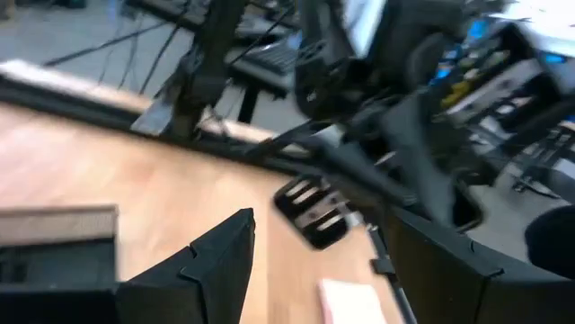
> Do you need to move left to be aligned with the pink notepad?
no
